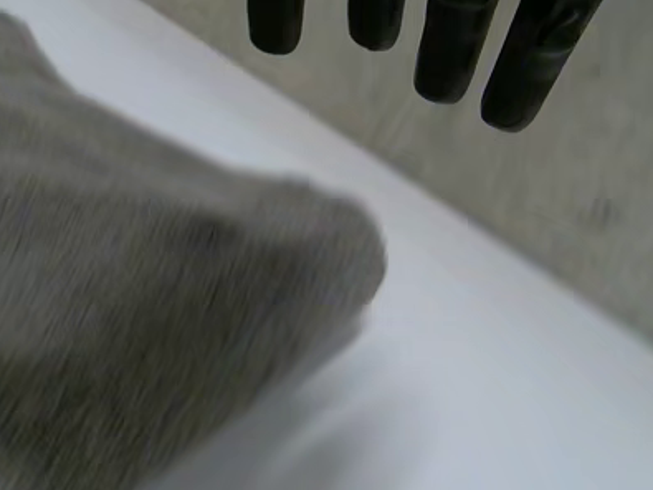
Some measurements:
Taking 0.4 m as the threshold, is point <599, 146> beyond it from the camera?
yes

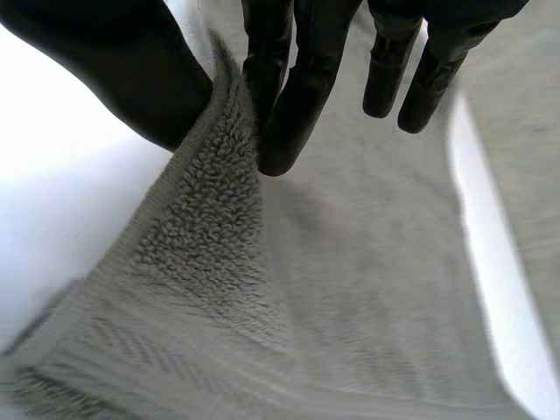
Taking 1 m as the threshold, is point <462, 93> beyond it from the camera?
no

